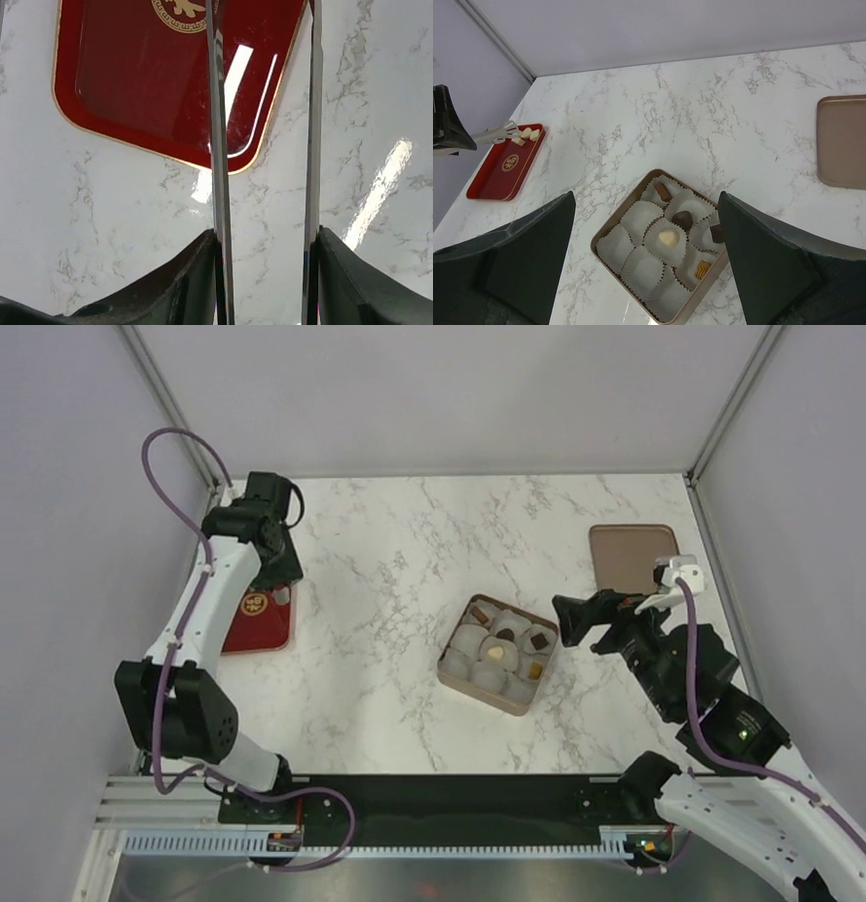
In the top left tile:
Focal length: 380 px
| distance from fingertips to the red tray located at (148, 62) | 208 mm |
